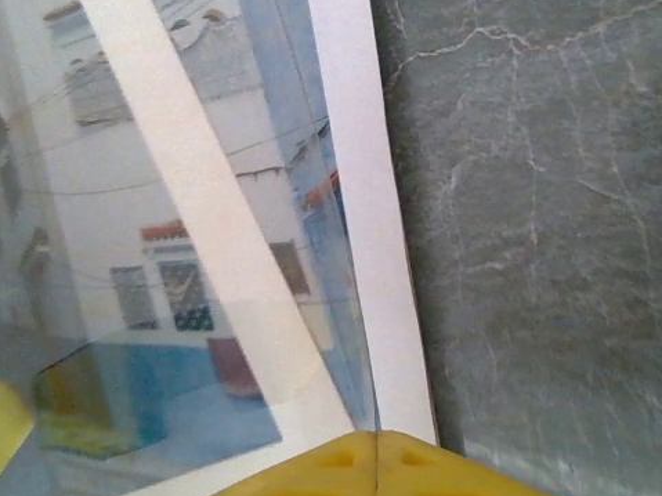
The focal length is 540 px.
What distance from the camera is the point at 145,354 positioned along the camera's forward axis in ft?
0.577

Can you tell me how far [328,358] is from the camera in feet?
0.439

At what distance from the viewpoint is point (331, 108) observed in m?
0.121

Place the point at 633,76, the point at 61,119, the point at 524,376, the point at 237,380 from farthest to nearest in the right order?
1. the point at 61,119
2. the point at 237,380
3. the point at 524,376
4. the point at 633,76

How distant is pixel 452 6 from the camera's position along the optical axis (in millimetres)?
104

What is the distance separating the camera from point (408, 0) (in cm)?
10.9

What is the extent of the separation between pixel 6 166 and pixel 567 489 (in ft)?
0.677

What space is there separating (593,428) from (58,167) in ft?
0.572

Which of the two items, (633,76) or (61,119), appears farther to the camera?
(61,119)

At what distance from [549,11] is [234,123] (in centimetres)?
7.7

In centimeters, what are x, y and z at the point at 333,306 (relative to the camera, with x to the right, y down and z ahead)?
(0.1, 1.4, 13.0)

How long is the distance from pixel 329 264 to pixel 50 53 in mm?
118

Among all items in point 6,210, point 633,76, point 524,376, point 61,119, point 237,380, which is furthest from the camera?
point 6,210

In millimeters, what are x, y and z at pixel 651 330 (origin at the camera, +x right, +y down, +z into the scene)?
(59, 15, 94)

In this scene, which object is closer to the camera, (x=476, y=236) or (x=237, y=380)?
(x=476, y=236)

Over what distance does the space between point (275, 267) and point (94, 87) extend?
0.267 ft

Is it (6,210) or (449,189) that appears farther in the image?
(6,210)

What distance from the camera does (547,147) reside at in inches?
3.88

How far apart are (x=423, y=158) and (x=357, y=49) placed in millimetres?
27

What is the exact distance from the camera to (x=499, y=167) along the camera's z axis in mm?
105

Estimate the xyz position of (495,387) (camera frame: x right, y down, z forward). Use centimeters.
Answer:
(3.6, 3.0, 11.3)

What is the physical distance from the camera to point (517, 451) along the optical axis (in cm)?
11.3

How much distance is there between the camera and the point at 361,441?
0.085 meters
